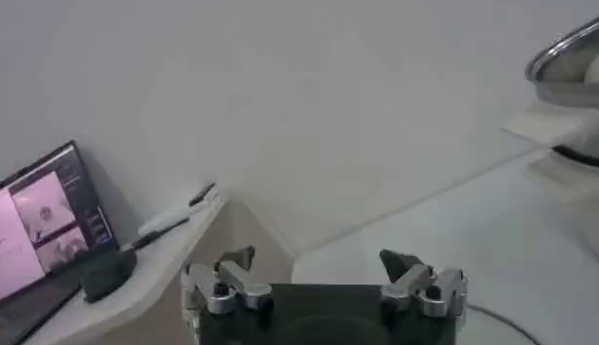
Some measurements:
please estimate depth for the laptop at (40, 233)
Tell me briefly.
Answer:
The camera is 28.0 inches from the laptop at (40, 233).
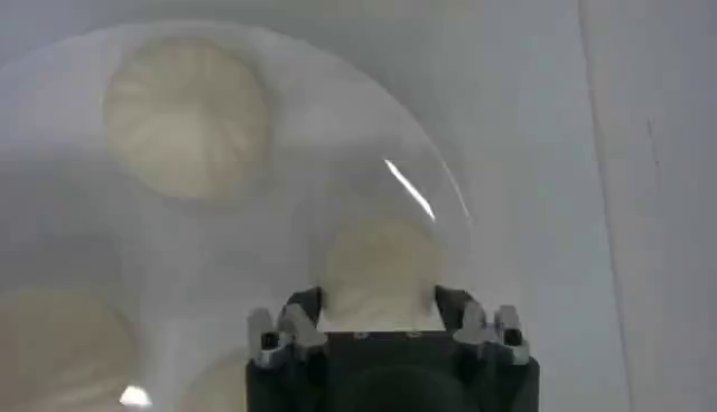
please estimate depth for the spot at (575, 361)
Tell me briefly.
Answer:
The camera is 11.1 inches from the spot at (575, 361).
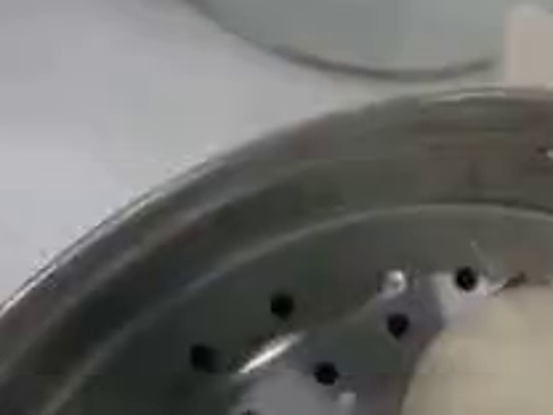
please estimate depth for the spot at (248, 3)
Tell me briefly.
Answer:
The camera is 17.0 inches from the spot at (248, 3).
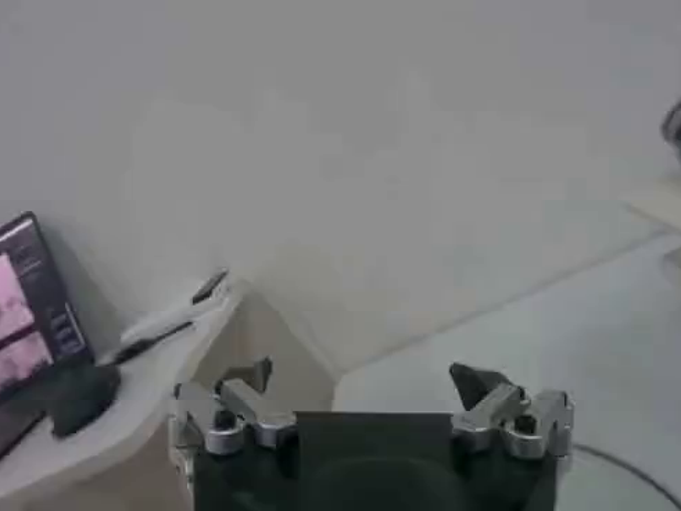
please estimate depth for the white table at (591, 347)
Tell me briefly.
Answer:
The camera is 19.9 inches from the white table at (591, 347).
